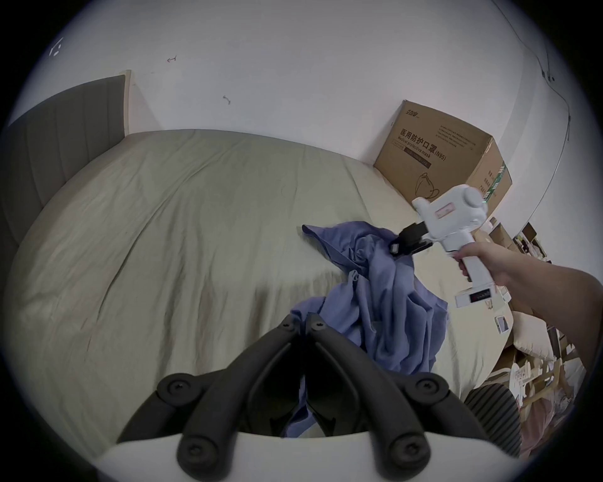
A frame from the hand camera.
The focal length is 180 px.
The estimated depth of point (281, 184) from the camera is 18.0 in.
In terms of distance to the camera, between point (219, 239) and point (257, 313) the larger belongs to point (219, 239).
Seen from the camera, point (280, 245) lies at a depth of 12.1 in.
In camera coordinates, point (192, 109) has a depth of 24.0 in.
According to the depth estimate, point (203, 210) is 12.1 in from the camera.
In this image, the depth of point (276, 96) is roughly 26.3 in.
